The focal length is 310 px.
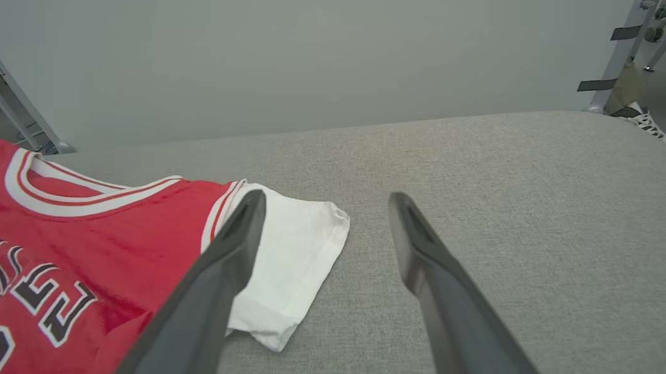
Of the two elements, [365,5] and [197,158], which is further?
[365,5]

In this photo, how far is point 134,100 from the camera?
0.616 m

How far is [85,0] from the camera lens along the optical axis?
0.483 metres

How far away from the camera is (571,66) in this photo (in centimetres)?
54.4

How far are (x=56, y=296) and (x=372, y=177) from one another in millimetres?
267

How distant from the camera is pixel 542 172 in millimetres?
300

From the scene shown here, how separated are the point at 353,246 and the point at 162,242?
156mm

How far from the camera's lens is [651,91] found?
1093 mm

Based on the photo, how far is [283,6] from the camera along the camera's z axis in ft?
1.604

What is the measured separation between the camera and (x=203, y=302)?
2.57 inches

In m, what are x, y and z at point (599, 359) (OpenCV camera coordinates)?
(0.153, 0.100, 0.184)

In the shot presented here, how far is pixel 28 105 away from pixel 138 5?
0.409m

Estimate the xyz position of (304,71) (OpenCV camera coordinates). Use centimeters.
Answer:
(-5.3, -21.6, 56.5)

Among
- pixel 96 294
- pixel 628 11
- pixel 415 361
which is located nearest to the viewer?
pixel 415 361

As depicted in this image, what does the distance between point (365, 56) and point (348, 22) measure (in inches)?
2.62

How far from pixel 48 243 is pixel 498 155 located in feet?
1.378

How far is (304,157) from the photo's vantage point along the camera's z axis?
351 mm

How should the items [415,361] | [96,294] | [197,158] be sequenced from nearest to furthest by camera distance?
[415,361] < [96,294] < [197,158]

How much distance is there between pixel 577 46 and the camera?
52.0cm

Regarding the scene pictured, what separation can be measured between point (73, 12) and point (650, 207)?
0.834m

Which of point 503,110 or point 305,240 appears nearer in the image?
point 305,240

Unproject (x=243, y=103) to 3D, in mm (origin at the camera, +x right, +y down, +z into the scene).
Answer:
(-183, -171, 614)
